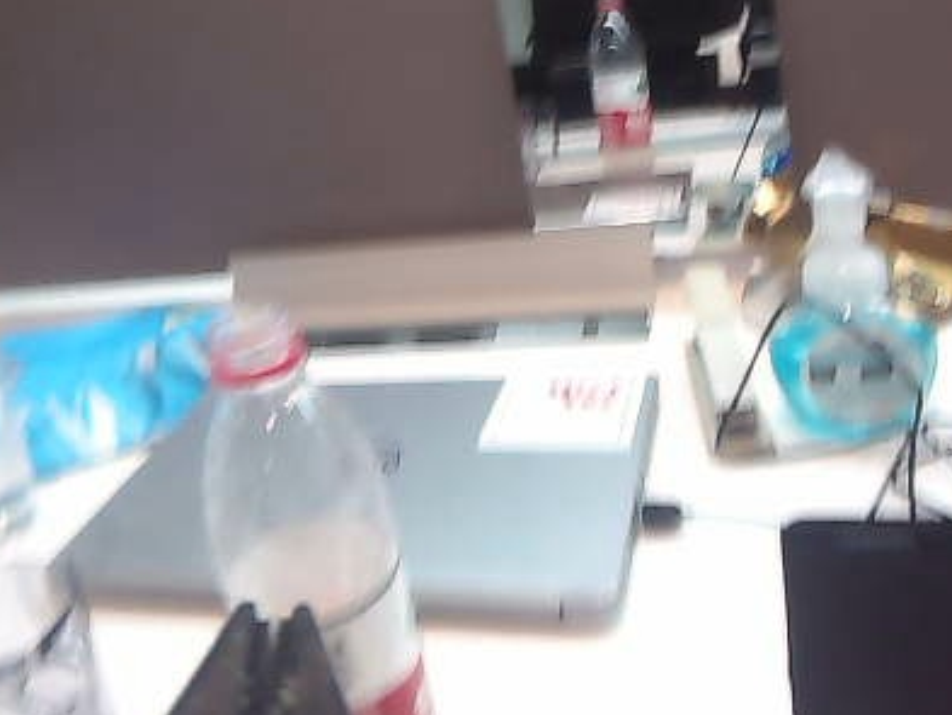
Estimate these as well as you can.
in my own camera frame should I move up or down so I'm pointing straight at the mug
Reply in plain English.
Direction: down.

how far is the mug in front of gripper along the direction its pointing
Round it. Reply in plain English.
Still 8 in.

I'm aiming for the mug: left or right from here? Reply in plain English.
Hmm, left.

